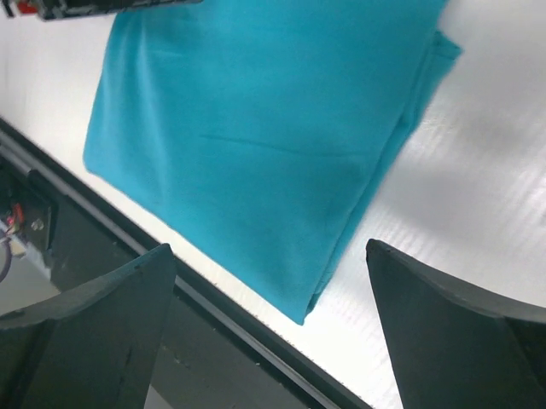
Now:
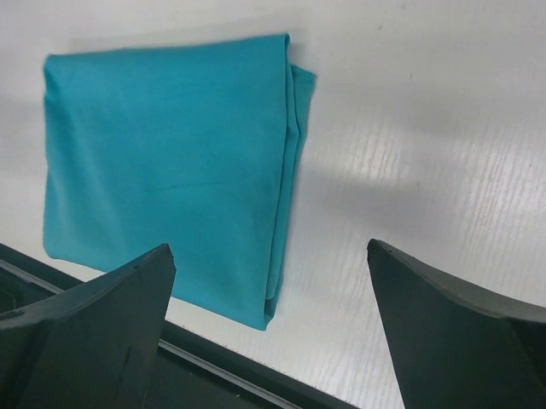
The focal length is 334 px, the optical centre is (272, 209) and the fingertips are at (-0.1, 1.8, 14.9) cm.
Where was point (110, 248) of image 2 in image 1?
[152, 185]
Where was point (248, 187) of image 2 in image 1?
[332, 170]
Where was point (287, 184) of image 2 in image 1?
[378, 178]
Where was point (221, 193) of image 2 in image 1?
[296, 166]
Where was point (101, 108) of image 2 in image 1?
[176, 19]
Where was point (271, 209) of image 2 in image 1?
[350, 203]
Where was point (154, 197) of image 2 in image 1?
[214, 145]
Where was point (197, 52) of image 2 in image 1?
out of view
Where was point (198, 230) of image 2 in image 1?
[257, 198]
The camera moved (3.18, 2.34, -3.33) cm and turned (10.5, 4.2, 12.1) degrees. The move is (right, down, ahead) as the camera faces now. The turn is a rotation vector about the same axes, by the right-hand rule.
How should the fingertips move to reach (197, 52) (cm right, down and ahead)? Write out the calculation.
Same point in image 1: out of view, so can't triangulate
Estimated depth ≈ 25.1 cm
Right of the camera = (x - centre x) · depth / focal length = (197 - 272) · 25.1 / 334 = -5.6 cm
Down from the camera = (y - centre y) · depth / focal length = (52 - 209) · 25.1 / 334 = -11.8 cm
Offset = (right, down, depth) - fingertips = (-5.6, -11.8, 25.1) - (-0.1, 1.8, 14.9) = (-5.5, -13.6, 10.2) cm
Would closing now pinch that exact spot? no
